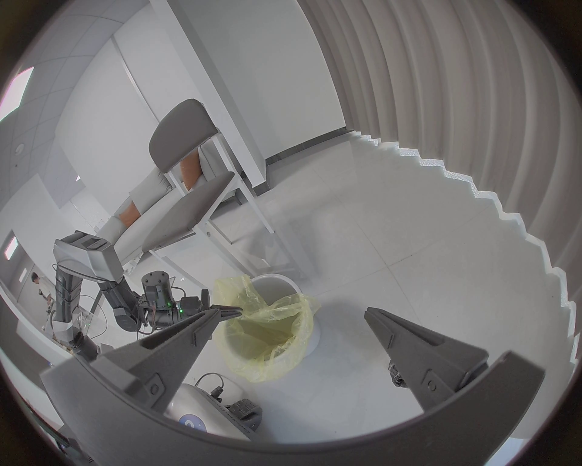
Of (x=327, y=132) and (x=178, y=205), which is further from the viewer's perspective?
(x=327, y=132)

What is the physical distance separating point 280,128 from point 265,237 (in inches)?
57.47

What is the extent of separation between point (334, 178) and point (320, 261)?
2.343ft

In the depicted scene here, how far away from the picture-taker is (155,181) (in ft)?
4.96

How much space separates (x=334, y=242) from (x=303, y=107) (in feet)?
5.62

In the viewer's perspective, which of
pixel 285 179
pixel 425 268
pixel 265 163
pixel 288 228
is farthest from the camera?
pixel 265 163

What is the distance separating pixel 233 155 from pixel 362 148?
47.63 inches

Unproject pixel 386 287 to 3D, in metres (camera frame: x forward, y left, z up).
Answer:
(0.483, -0.340, -0.188)

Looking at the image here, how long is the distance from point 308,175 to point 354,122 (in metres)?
1.01

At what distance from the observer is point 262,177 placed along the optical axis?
130.3 cm

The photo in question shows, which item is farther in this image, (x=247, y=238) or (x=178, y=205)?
(x=247, y=238)

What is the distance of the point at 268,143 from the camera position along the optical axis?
1765 mm

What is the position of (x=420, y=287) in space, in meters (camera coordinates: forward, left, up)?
(0.426, -0.447, -0.183)

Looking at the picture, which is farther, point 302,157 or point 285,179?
point 302,157

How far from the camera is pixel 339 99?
58.13 inches

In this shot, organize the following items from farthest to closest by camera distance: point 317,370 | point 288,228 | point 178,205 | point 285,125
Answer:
point 285,125
point 288,228
point 178,205
point 317,370

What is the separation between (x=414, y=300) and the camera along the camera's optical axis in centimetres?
40.9

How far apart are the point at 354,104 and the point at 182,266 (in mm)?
2300

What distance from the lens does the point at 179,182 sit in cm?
72.2

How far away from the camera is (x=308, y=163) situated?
150.9 cm

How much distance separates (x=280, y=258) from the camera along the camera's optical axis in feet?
2.58

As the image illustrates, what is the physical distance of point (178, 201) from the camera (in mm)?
671

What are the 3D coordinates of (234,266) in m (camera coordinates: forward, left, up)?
(0.546, 0.203, -0.117)
